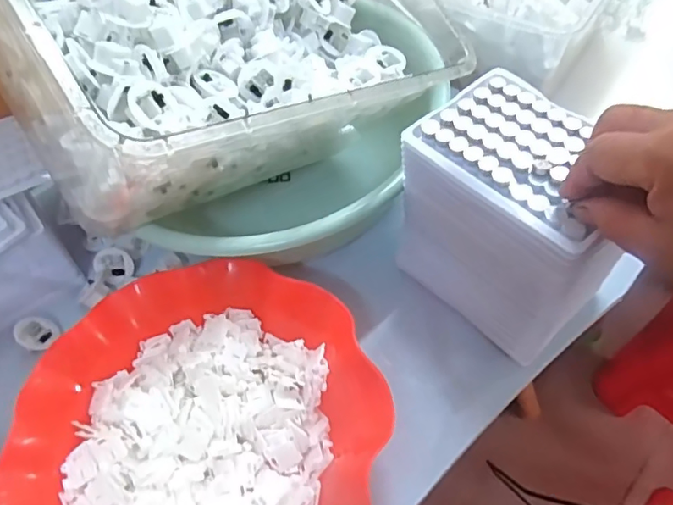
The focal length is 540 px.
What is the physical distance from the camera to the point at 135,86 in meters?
0.329

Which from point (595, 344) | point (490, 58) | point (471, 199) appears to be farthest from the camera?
point (595, 344)

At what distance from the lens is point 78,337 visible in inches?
14.57

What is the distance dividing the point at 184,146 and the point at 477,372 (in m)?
0.262

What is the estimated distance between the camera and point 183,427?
1.157 ft

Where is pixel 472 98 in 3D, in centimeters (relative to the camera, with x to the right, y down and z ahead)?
(8.9, -10.0, 34.9)

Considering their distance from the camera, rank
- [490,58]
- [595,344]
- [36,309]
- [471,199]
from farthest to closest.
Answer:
[595,344] > [490,58] > [36,309] > [471,199]

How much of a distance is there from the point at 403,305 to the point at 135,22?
279 mm

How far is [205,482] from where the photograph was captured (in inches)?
13.46

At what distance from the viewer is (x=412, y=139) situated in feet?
1.103

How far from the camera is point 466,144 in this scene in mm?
325

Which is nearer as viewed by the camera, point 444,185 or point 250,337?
point 444,185

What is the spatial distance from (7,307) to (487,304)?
1.239 ft

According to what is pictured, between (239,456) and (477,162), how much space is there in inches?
9.49

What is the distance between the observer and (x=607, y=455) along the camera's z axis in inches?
38.91

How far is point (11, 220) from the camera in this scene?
1.307 feet

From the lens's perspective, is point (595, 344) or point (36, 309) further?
point (595, 344)

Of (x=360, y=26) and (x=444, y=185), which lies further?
(x=360, y=26)

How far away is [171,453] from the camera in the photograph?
349 millimetres

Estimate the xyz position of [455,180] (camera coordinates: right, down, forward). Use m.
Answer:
(0.072, -0.043, 0.321)

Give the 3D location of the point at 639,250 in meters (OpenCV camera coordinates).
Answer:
(0.140, -0.001, 0.248)

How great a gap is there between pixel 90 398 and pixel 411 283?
25.1 centimetres

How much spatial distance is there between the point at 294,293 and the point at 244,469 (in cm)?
12.0
